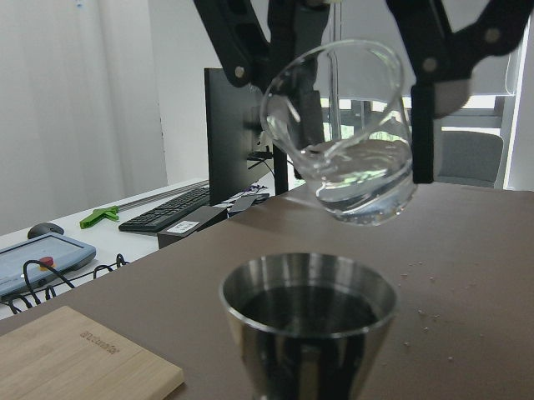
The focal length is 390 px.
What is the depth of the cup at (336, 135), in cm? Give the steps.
True size ~ 7.0 cm
Edges: (325, 45), (347, 221)
Size in the image = sqrt((347 - 325)**2 + (221 - 45)**2) = 177 px
Depth = focal length * true size / size in the image = 390 * 7.0 / 177 = 15.4 cm
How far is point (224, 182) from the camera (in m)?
0.972
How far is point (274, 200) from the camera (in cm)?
106.6
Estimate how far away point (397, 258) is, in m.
0.696
